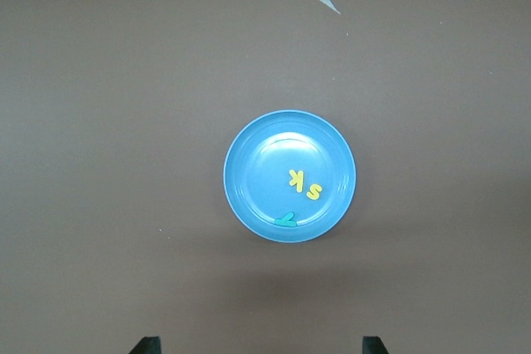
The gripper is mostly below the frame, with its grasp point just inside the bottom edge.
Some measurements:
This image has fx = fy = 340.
Is the blue plate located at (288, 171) located on the left relative to the gripper in this image?
[1] Yes
[2] No
Answer: [2]
Along the approach axis only, how far from the fingertips to the blue plate?
[1] 27 in
[2] 8 in
[3] 15 in
Answer: [3]
In the wrist camera image, does the gripper need to move up or down to point straight at the blue plate?
[1] up
[2] down
Answer: [1]
